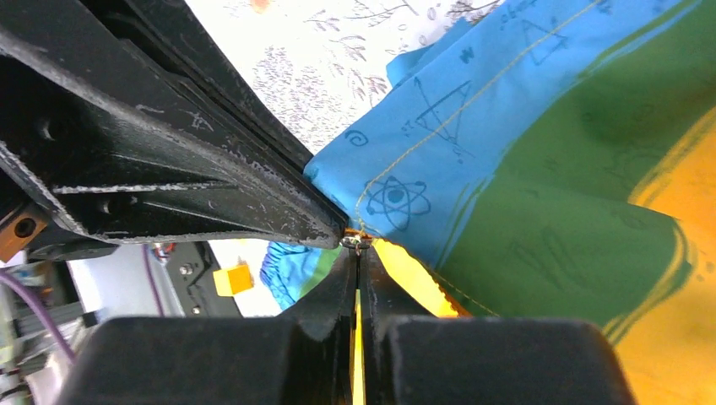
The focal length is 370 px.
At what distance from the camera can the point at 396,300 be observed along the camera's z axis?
0.088 m

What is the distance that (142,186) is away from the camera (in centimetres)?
10.1

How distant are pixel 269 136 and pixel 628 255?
0.345 feet

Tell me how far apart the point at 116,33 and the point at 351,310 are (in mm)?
85

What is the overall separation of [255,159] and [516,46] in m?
0.113

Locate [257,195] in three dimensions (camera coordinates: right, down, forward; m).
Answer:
(-0.029, -0.003, 0.104)

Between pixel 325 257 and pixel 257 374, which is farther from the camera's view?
pixel 325 257

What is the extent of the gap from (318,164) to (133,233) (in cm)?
6.4

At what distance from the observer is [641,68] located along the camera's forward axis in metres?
0.135

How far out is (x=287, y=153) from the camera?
0.345ft

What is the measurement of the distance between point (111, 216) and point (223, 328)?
10.7 cm

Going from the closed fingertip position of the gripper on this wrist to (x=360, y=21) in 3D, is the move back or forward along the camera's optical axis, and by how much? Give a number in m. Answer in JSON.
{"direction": "forward", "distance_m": 0.097}

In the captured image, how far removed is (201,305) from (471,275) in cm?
41.4

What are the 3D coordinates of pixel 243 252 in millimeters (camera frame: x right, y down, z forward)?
(-121, 47, 373)

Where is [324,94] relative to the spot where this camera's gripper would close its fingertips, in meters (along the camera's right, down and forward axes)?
(-0.027, -0.103, 0.126)

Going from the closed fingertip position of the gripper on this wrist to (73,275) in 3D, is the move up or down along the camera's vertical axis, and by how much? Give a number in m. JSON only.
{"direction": "down", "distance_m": 0.132}

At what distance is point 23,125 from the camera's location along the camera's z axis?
0.285 ft

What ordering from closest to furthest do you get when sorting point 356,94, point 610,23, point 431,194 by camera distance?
point 431,194, point 610,23, point 356,94

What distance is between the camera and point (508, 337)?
0.033 metres

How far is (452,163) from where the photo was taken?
0.359ft

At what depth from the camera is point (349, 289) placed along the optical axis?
9.7 centimetres

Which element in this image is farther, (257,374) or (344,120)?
(344,120)

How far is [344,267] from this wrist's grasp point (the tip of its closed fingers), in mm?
35

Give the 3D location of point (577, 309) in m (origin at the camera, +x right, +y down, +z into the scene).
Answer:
(0.059, 0.028, 0.100)

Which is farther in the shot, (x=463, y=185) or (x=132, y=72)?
(x=463, y=185)

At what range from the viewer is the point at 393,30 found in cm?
23.2

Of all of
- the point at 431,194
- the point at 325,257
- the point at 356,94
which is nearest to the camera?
the point at 431,194
